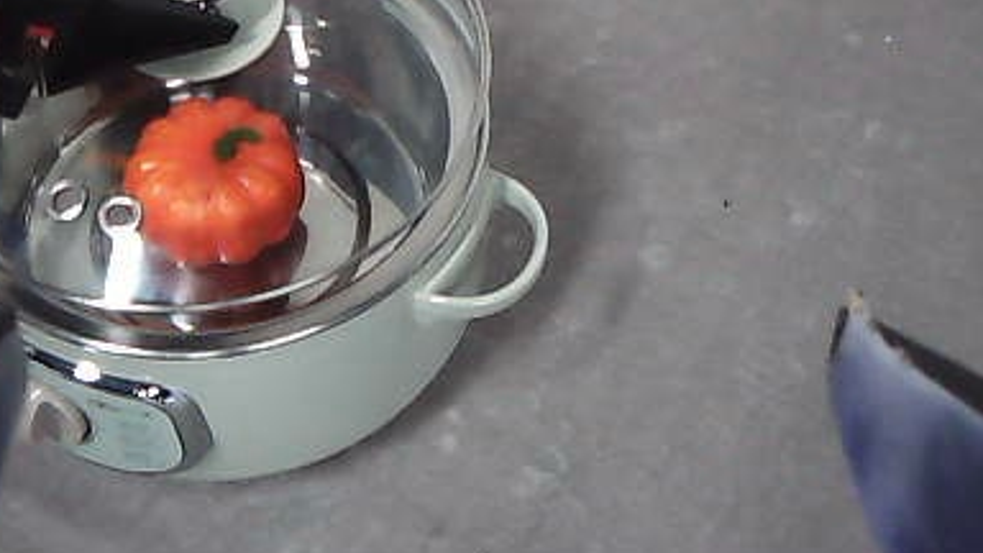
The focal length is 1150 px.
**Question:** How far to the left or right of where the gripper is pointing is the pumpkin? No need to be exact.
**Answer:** For the pumpkin: 95 mm left.

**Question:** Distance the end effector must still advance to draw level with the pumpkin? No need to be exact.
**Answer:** 345 mm in the pointing direction.

